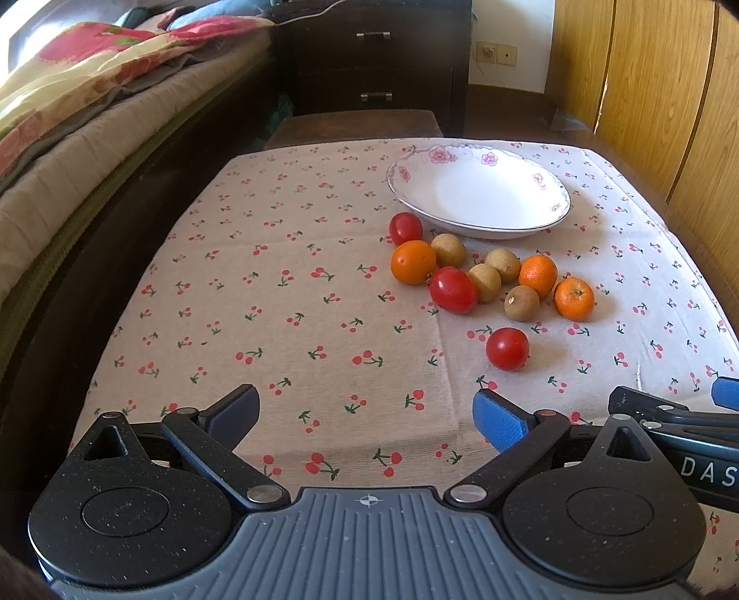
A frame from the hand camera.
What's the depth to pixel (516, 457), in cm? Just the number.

7.2

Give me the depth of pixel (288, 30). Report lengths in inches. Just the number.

27.9

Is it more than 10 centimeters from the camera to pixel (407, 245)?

yes

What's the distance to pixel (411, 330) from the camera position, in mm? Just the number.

238

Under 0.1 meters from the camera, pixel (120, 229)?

no

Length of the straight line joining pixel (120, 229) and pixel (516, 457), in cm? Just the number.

38.2

